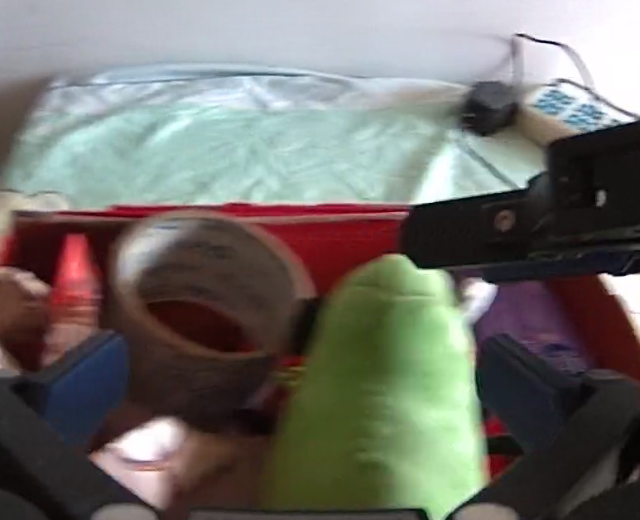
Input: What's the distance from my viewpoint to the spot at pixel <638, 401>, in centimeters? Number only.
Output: 9.0
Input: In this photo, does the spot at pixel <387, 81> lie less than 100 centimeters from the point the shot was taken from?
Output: yes
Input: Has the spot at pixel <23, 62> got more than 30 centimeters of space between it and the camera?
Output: yes
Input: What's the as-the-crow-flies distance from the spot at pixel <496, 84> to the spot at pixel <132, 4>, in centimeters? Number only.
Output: 40.0
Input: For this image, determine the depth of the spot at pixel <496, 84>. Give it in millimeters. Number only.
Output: 640
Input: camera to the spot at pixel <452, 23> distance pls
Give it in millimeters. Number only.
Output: 636
